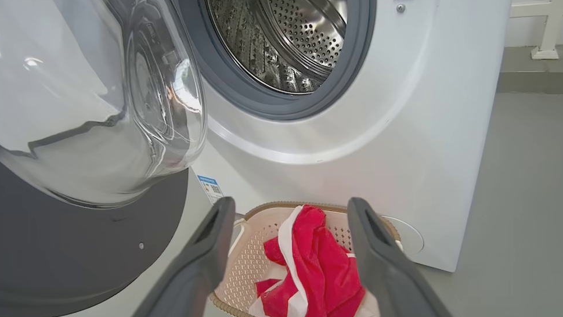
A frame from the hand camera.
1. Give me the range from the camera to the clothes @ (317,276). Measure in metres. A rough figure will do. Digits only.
0.41
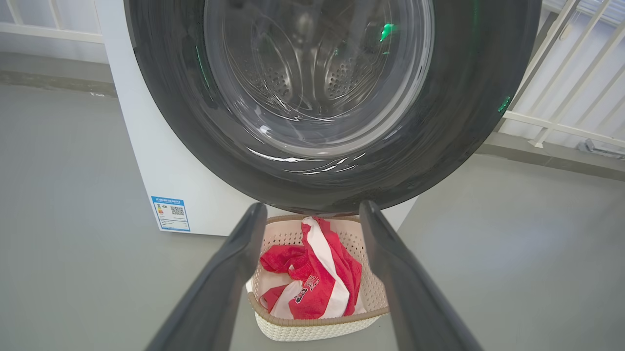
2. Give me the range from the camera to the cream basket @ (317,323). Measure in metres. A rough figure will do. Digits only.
0.37
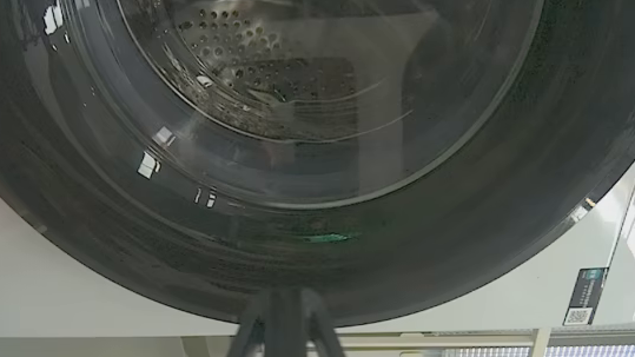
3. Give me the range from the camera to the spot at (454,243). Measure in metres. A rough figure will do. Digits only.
0.43
